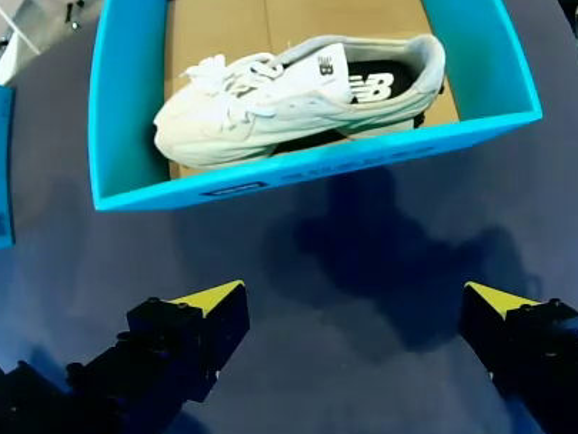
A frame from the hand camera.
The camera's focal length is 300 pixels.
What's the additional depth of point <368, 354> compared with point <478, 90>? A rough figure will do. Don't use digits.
Three inches.
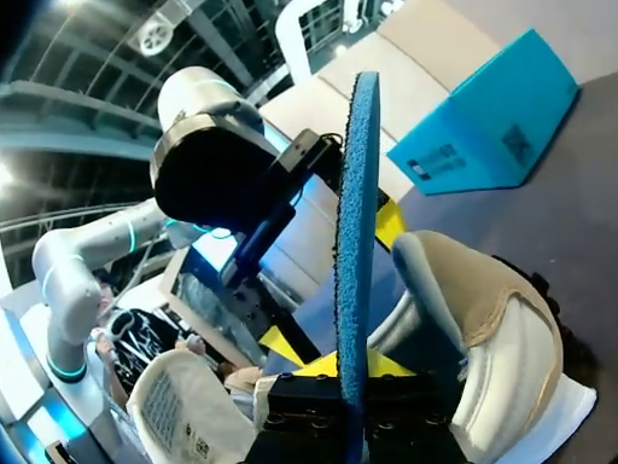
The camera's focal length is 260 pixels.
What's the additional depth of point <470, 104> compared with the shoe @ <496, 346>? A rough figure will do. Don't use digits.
Seven inches.
